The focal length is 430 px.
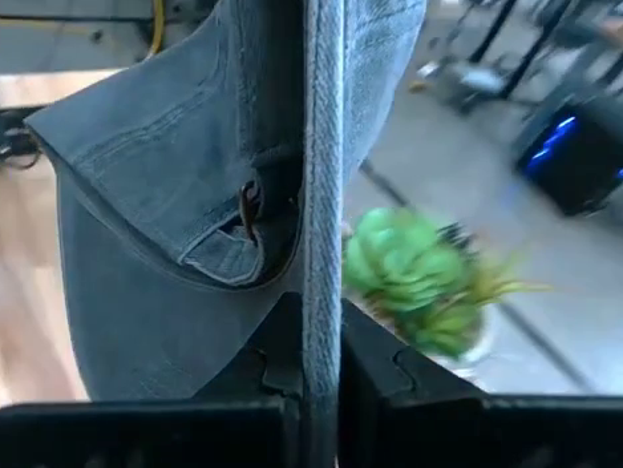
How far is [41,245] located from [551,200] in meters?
2.75

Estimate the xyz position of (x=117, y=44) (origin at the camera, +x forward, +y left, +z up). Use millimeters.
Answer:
(2561, 1197, 1168)

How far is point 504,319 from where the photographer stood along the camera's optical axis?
1796mm

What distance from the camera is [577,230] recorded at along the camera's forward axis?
2.48m

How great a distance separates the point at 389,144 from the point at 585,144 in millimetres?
1018

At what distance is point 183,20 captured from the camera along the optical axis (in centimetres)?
284.8

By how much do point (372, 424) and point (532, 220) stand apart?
2.63 m

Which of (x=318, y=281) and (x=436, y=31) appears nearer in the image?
(x=318, y=281)

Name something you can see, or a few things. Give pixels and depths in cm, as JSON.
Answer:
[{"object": "dark grey hat", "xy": [322, 281], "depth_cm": 7.3}, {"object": "back strap buckle", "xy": [247, 208], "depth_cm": 12.6}]

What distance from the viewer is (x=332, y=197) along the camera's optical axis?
2.88 inches

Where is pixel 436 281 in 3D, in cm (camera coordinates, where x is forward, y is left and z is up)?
(32.7, -9.1, -3.5)

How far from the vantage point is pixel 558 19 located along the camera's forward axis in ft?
9.80

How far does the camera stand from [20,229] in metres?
0.43

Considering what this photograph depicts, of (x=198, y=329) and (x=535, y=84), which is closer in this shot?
(x=198, y=329)

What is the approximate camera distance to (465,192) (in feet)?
7.94

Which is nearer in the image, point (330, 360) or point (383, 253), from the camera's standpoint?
point (330, 360)

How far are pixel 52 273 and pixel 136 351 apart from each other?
33.3 centimetres

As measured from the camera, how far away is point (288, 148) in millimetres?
120
